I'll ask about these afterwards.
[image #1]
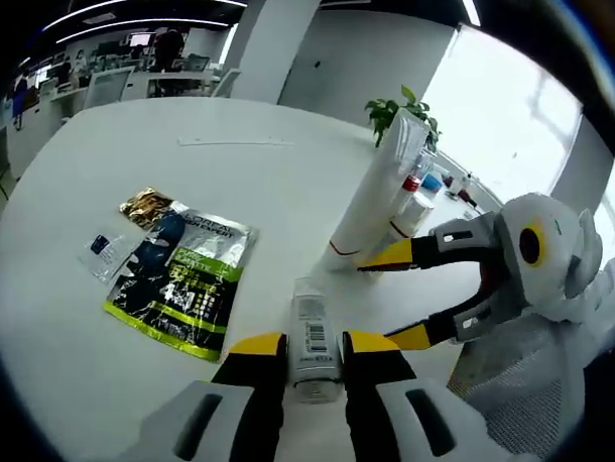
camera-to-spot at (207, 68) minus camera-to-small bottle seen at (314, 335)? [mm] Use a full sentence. With the small bottle seen at (314, 335) set to zero depth, the spot at (207, 68) sits at 2450 mm.
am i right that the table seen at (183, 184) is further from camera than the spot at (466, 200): no
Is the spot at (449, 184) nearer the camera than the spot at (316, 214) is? no
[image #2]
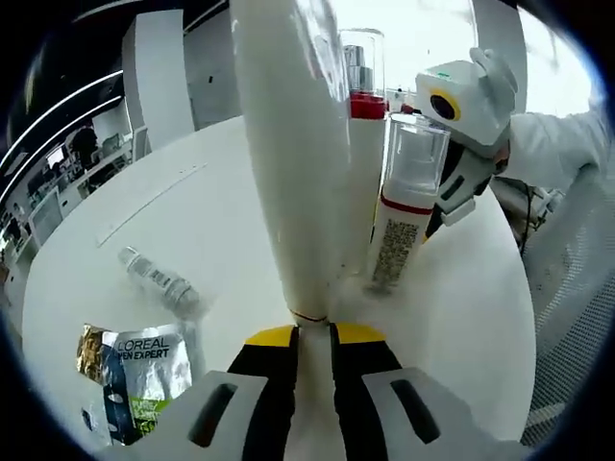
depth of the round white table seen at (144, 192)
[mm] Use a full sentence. Looking through the camera, the round white table seen at (144, 192) is about 321 mm away.
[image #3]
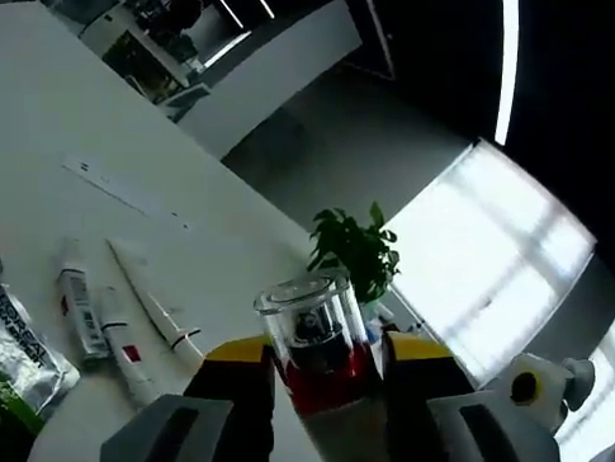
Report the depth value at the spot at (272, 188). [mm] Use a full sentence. From the lens, the spot at (272, 188) is about 3364 mm away.
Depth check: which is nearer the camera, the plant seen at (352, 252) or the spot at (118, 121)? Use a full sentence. Looking at the plant seen at (352, 252) and the spot at (118, 121), what sits nearer the lens is the spot at (118, 121).
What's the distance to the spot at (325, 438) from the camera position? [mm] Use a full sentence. The distance between the lens and the spot at (325, 438) is 91 mm.
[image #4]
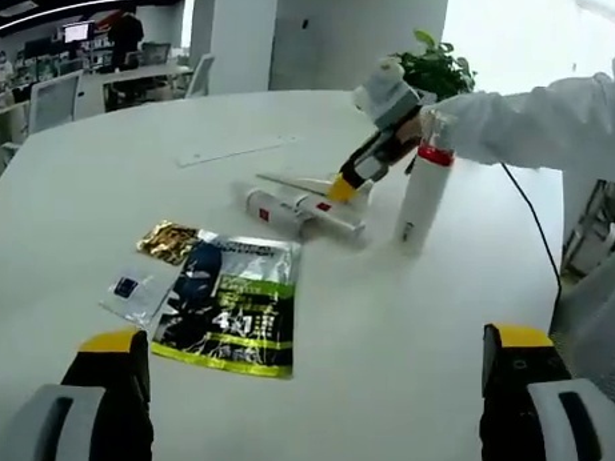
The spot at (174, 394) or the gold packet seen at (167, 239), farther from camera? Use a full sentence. Given the spot at (174, 394) and the gold packet seen at (167, 239), the farther one from the lens is the gold packet seen at (167, 239).
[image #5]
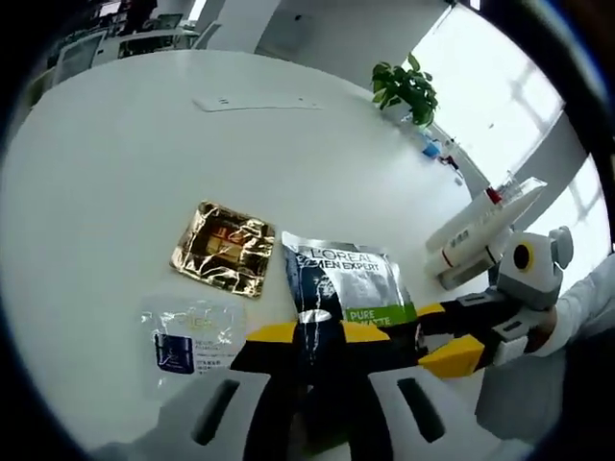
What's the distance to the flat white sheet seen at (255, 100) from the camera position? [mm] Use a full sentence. Measured from the camera, the flat white sheet seen at (255, 100) is 288 mm away.
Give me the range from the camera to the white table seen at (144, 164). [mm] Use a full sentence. The white table seen at (144, 164) appears at a camera distance of 130 mm.
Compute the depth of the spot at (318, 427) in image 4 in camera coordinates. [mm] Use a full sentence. The spot at (318, 427) in image 4 lies at roughly 164 mm from the camera.
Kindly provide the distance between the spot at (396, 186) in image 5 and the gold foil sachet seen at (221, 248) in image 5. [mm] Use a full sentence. The Euclidean distance from the spot at (396, 186) in image 5 to the gold foil sachet seen at (221, 248) in image 5 measures 304 mm.
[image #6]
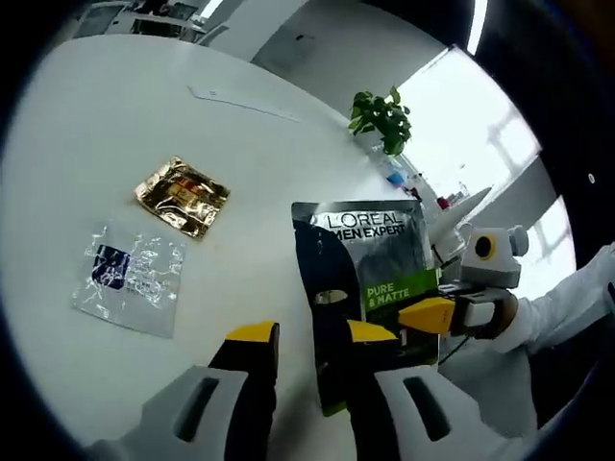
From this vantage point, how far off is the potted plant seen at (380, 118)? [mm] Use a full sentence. The potted plant seen at (380, 118) is at a depth of 802 mm.
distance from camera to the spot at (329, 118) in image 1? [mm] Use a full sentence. The distance between the camera and the spot at (329, 118) in image 1 comes out to 1172 mm.
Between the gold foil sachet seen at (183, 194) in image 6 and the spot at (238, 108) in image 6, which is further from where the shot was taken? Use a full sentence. Depth comparison of the spot at (238, 108) in image 6 and the gold foil sachet seen at (183, 194) in image 6: the farther is the spot at (238, 108) in image 6.
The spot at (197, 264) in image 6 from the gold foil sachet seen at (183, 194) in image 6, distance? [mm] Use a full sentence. Between the spot at (197, 264) in image 6 and the gold foil sachet seen at (183, 194) in image 6, the distance is 57 mm.
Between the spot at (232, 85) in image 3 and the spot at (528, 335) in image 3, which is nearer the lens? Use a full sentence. Between the spot at (528, 335) in image 3 and the spot at (232, 85) in image 3, the one more in the foreground is the spot at (528, 335) in image 3.
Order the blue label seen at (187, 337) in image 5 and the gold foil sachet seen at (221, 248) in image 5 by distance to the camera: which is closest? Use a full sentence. Of the blue label seen at (187, 337) in image 5 and the gold foil sachet seen at (221, 248) in image 5, the camera is closer to the blue label.
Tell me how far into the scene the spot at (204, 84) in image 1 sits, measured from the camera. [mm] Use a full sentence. Relative to the camera, the spot at (204, 84) in image 1 sits at a depth of 2470 mm.
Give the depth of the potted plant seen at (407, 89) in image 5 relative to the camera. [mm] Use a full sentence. In camera coordinates, the potted plant seen at (407, 89) in image 5 has a depth of 641 mm.
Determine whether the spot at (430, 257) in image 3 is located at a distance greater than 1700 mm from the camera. yes
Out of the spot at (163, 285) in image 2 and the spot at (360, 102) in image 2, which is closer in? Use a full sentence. Between the spot at (163, 285) in image 2 and the spot at (360, 102) in image 2, the one more in the foreground is the spot at (360, 102) in image 2.
